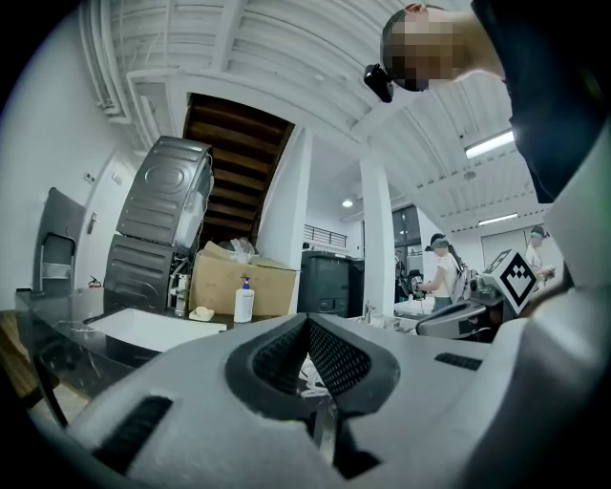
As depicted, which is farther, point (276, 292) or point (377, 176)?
point (377, 176)

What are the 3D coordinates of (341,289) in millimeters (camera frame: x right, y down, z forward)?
(358, 464, 1353)

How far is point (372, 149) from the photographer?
1.63 metres

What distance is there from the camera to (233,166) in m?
1.73

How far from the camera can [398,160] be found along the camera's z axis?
186.3cm

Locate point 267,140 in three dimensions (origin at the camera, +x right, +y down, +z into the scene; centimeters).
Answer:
(-49.1, -135.3, 163.9)

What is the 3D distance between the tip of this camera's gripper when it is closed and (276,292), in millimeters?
691

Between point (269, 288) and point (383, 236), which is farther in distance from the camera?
point (383, 236)

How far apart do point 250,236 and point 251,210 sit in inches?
20.44

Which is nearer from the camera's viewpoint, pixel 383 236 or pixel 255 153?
pixel 383 236

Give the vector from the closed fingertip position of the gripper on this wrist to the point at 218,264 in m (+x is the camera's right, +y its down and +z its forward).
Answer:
(-0.424, 0.049, 0.515)

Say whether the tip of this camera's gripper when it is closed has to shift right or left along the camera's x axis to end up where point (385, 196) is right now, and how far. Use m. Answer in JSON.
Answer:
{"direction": "right", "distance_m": 0.910}

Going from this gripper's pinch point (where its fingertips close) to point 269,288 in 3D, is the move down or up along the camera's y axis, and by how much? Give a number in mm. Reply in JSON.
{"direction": "down", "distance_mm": 190}

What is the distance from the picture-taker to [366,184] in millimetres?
1635

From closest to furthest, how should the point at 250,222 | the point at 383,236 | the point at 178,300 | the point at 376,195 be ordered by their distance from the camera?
the point at 178,300, the point at 383,236, the point at 376,195, the point at 250,222

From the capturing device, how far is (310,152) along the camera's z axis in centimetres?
136.6

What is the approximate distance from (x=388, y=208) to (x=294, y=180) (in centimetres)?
105.7

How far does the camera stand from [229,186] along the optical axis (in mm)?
1961

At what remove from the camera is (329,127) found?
134.4 cm

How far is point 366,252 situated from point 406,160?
173.6 centimetres

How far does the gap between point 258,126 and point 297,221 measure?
1.36 m

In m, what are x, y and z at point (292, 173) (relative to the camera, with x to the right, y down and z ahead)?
(-0.134, -0.760, 1.476)

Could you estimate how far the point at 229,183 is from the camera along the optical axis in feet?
6.18

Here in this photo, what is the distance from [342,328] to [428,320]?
20.0 centimetres

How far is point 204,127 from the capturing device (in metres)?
1.27

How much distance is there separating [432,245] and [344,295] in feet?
3.54

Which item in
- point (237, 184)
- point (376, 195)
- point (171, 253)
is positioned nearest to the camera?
point (171, 253)
